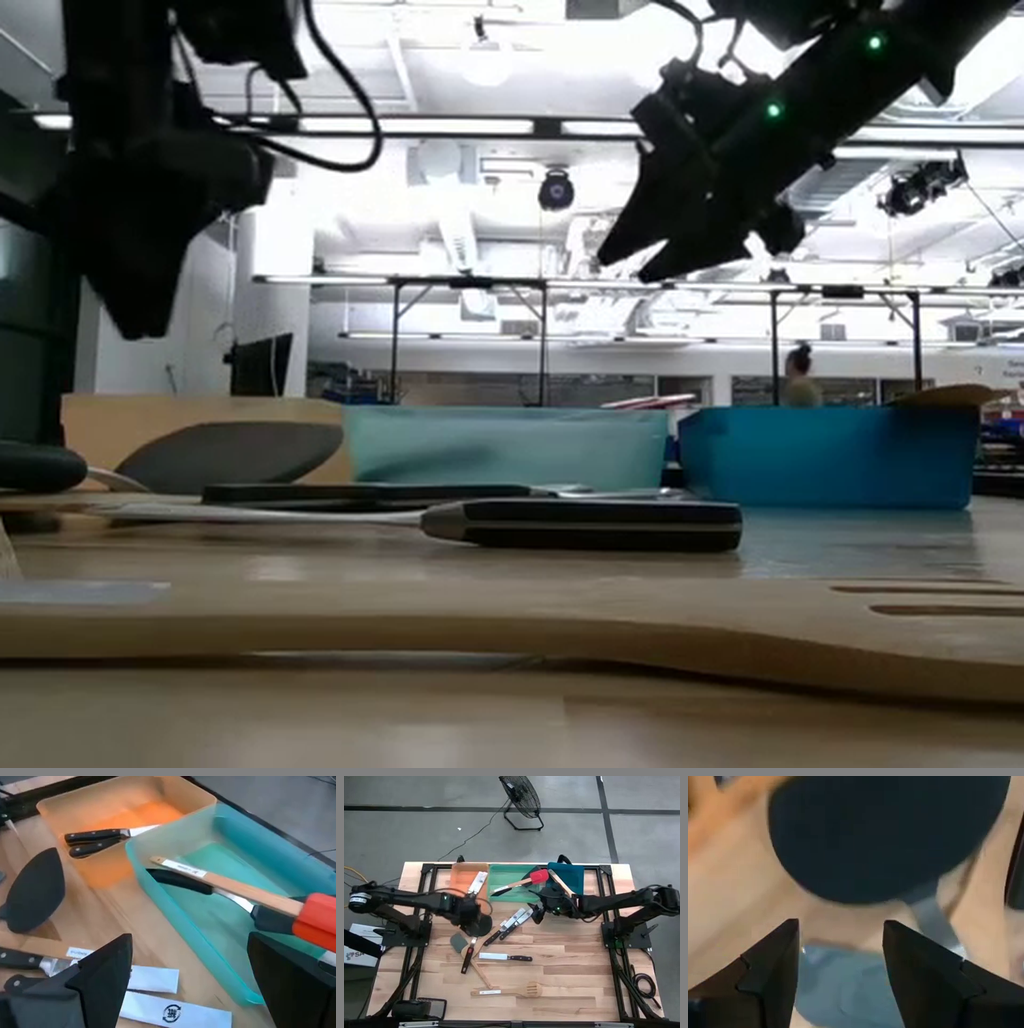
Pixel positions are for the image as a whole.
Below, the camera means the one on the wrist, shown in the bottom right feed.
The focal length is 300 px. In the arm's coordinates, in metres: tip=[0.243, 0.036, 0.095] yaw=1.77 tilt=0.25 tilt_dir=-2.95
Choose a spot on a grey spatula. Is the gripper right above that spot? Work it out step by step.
Grey spatula: at (852, 984)
Going straight down, the gripper lands at: (828, 902)
Gap right in the picture ~ 0.018 m
Gap up in the picture ~ -0.064 m
Picture right, in the arm's axes = (cos(yaw), sin(yaw)) = (cos(1.77), sin(1.77)) = (-0.198, 0.980)
Picture up, in the arm's axes = (-sin(yaw), cos(yaw)) = (-0.980, -0.198)
Move = gap right * picture right + gap up * picture up = 0.018 * (-0.198, 0.980) + (-0.064) * (-0.980, -0.198) = (0.059, 0.030) m
New position = tip + move = (0.243, 0.036) + (0.059, 0.030) = (0.302, 0.066) m
Length of the move = sqrt(0.059**2 + 0.030**2) = 0.066 m
Lined up (within 0.02 m)? 0.066 >= 0.02, so no
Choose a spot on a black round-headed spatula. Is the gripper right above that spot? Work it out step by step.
Black round-headed spatula: at (893, 805)
Going straight down, the gripper lands at: (828, 902)
Gap right in the picture ~ 0.034 m
Gap up in the picture ~ 0.056 m
Picture right, in the arm's axes = (cos(yaw), sin(yaw)) = (cos(1.77), sin(1.77)) = (-0.198, 0.980)
Picture up, in the arm's axes = (-sin(yaw), cos(yaw)) = (-0.980, -0.198)
Move = gap right * picture right + gap up * picture up = 0.034 * (-0.198, 0.980) + 0.056 * (-0.980, -0.198) = (-0.062, 0.022) m
New position = tip + move = (0.243, 0.036) + (-0.062, 0.022) = (0.181, 0.058) m
Length of the move = sqrt((-0.062)**2 + 0.022**2) = 0.066 m
Lined up (within 0.02 m)? 0.066 >= 0.02, so no
